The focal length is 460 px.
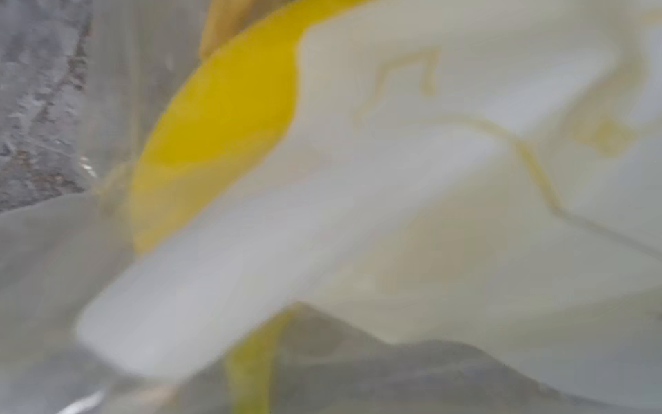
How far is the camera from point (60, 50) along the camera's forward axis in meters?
0.151

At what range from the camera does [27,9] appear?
0.497 feet

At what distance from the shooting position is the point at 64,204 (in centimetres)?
14.4

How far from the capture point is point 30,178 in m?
0.144

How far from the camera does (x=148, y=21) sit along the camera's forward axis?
0.156 m

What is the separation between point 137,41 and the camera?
15.5 cm
